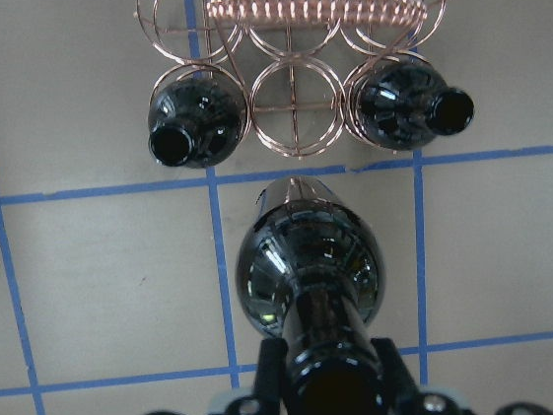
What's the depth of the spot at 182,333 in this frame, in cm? 56.3 cm.
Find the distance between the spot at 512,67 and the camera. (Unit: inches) 19.7 in.
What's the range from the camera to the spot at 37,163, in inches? 20.4 in.
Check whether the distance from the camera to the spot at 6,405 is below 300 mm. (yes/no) No.
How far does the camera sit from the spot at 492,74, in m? 0.502 m.
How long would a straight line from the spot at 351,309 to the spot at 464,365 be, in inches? 19.7 in.
